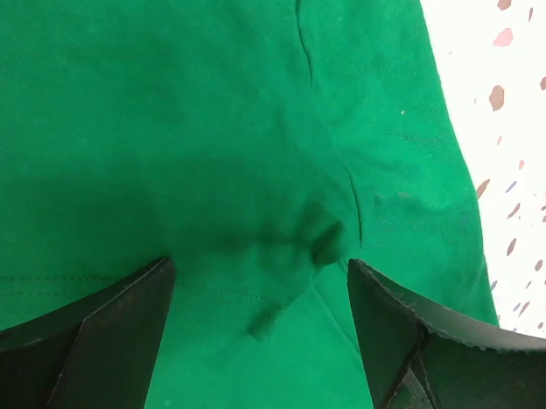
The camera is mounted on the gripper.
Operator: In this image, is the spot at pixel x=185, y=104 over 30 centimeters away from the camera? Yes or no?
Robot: No
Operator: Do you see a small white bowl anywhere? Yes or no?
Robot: No
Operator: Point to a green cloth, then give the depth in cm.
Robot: x=211, y=128, 13 centimeters
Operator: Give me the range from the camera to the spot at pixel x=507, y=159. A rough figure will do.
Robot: 27 centimeters
